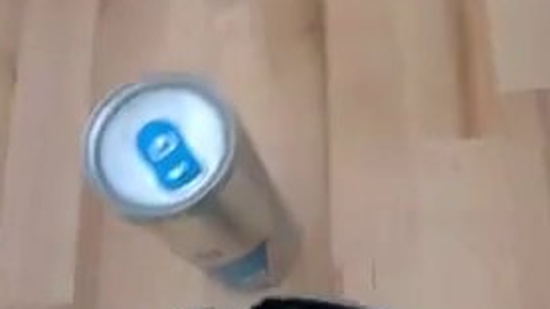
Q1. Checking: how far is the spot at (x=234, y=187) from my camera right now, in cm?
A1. 22.2

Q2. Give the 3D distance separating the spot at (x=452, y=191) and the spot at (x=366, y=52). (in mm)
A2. 96

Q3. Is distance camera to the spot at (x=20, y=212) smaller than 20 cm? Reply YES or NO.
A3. NO.

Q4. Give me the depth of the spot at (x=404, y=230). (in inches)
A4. 12.9

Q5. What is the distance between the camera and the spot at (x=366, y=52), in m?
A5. 0.371

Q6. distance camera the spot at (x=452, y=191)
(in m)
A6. 0.331

